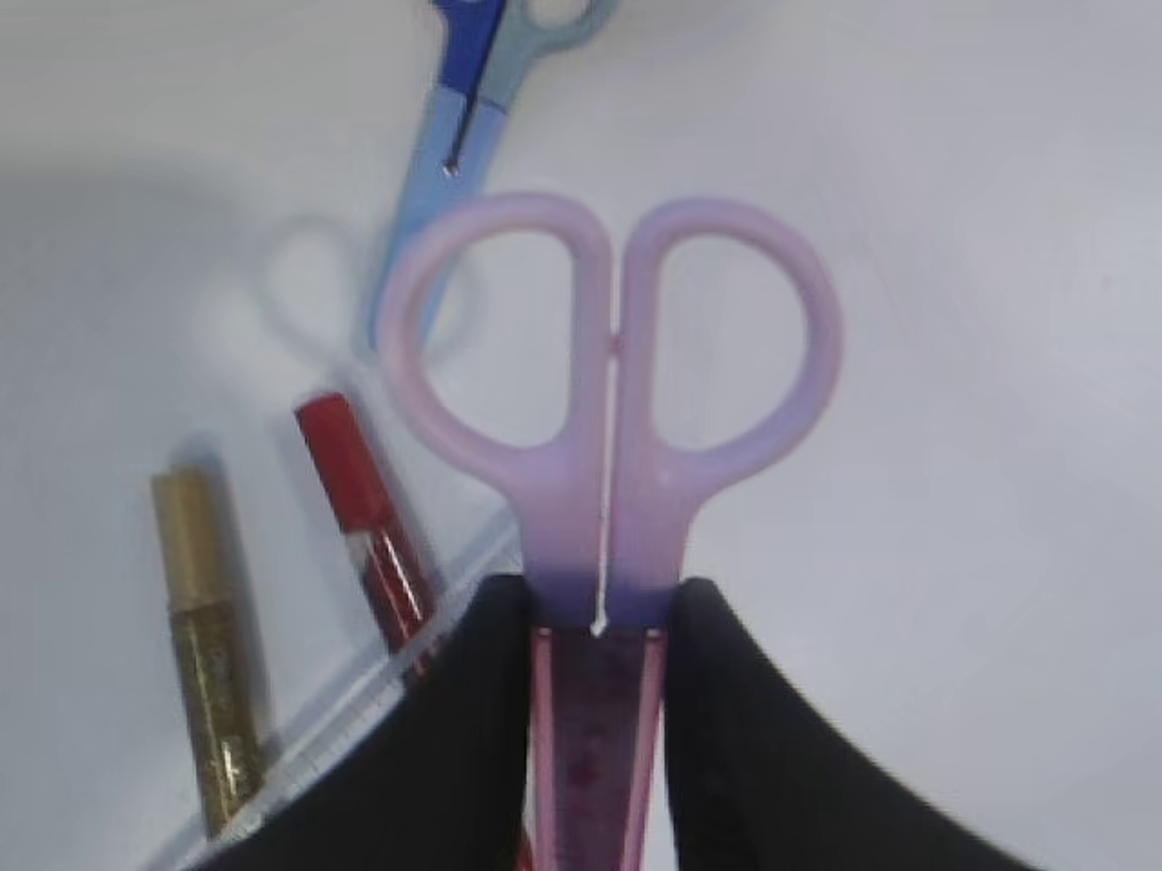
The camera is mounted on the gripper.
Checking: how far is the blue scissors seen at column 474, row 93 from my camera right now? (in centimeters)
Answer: The blue scissors seen at column 474, row 93 sits about 23.4 centimeters away.
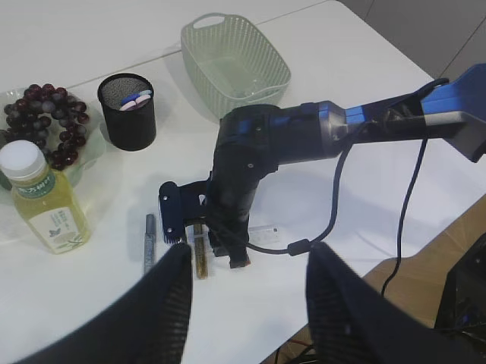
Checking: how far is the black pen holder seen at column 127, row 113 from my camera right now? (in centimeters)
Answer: The black pen holder seen at column 127, row 113 sits about 56.2 centimeters away.
